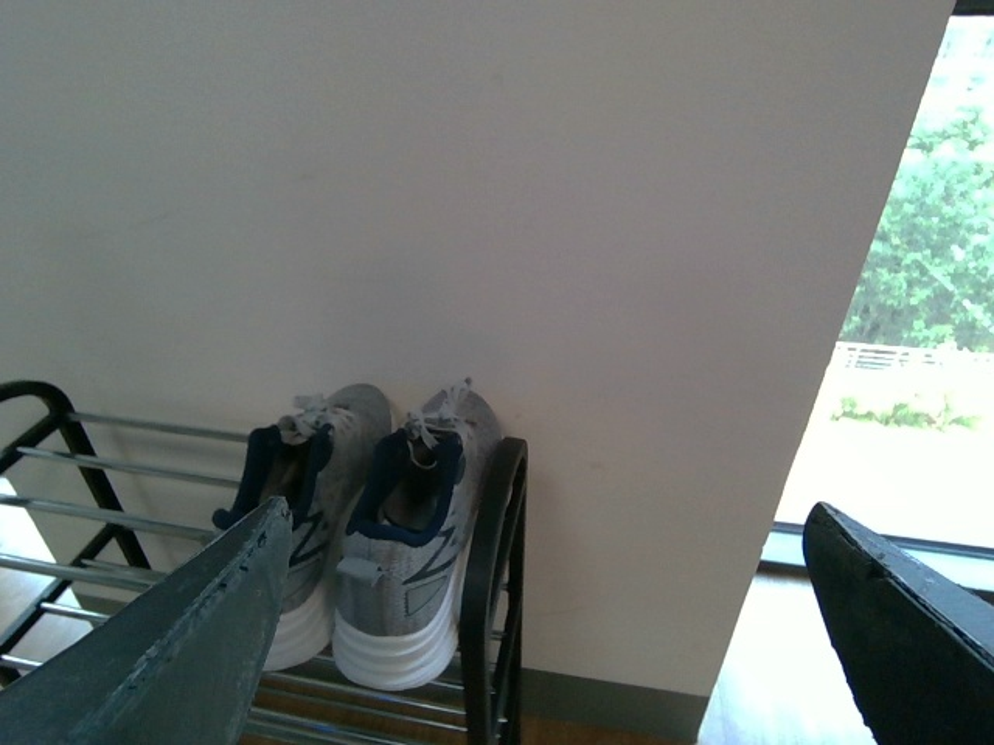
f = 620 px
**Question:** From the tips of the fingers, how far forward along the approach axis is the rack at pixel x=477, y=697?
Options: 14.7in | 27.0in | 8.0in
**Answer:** 8.0in

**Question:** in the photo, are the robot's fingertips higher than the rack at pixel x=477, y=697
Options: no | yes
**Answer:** yes

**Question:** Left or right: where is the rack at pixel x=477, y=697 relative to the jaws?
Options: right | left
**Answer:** left

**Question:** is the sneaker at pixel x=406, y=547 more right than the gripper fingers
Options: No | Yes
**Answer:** No

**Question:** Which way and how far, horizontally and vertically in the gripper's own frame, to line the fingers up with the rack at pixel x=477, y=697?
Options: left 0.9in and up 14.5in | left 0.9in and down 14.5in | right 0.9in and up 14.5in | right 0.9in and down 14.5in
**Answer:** left 0.9in and down 14.5in

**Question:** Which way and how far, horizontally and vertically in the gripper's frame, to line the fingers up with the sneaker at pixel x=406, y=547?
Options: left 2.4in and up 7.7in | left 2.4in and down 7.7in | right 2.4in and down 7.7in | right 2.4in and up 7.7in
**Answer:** left 2.4in and down 7.7in

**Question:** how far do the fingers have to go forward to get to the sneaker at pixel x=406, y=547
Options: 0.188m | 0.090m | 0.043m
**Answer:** 0.188m

